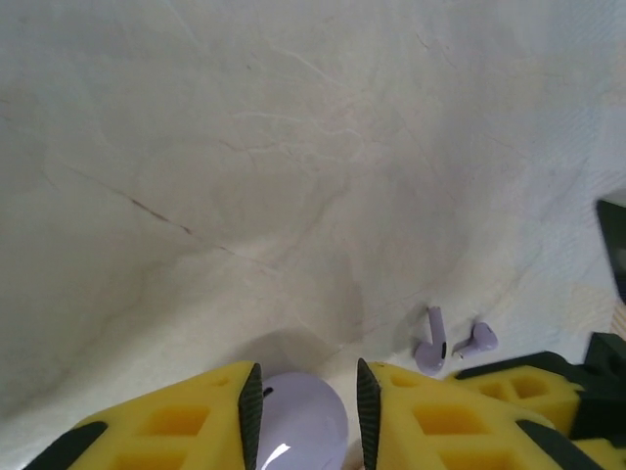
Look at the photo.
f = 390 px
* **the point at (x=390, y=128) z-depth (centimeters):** 14.7
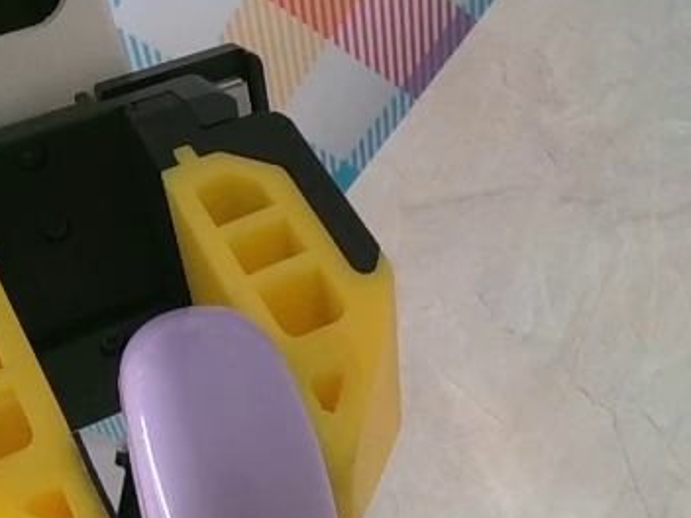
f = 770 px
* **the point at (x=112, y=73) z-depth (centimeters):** 15.3
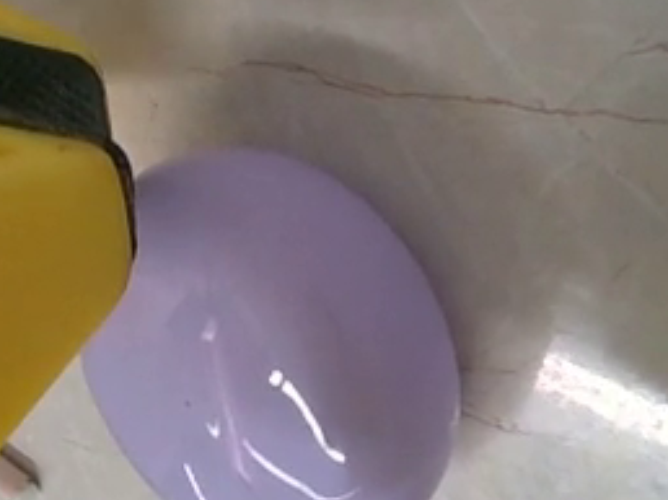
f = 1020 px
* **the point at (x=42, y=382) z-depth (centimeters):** 8.7
